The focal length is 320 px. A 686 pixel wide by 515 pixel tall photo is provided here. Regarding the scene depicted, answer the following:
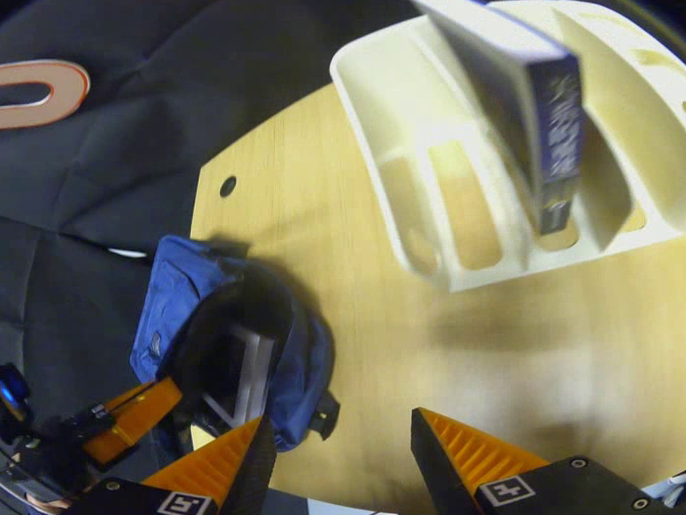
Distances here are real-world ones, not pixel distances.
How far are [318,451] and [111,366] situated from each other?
848 millimetres

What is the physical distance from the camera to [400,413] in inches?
12.40

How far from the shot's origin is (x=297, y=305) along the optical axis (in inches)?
14.94

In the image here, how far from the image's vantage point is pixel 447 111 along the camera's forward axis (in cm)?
32.7

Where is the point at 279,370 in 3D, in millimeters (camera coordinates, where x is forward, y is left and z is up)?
(339, 74, -149)

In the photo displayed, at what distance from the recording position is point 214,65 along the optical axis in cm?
40.7

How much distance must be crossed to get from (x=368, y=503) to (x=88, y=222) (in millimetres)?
947

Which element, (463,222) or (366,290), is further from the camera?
(366,290)

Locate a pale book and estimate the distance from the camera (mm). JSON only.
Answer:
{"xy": [245, 372], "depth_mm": 337}

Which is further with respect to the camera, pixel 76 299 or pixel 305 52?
pixel 76 299

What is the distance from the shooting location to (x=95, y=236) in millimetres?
686

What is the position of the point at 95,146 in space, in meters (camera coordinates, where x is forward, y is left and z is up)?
(0.477, 0.519, 0.291)

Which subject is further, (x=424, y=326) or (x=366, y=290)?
(x=366, y=290)

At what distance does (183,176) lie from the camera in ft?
2.44

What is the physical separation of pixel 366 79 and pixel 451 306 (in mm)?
285

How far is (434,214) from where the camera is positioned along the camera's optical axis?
34.1 centimetres

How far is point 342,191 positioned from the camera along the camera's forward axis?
45.4cm
